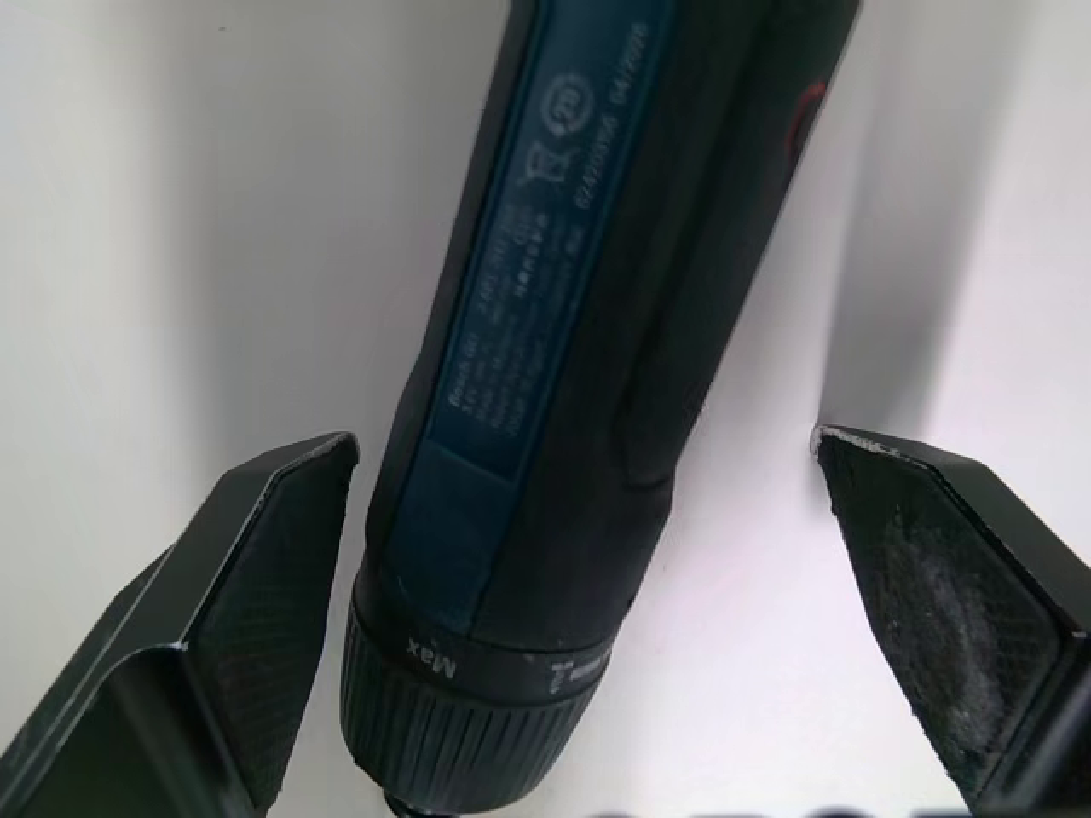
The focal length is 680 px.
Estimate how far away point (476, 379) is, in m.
0.069
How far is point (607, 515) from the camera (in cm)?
8.0
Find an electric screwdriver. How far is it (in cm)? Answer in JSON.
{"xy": [645, 123], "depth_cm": 6.3}
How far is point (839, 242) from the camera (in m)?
0.095
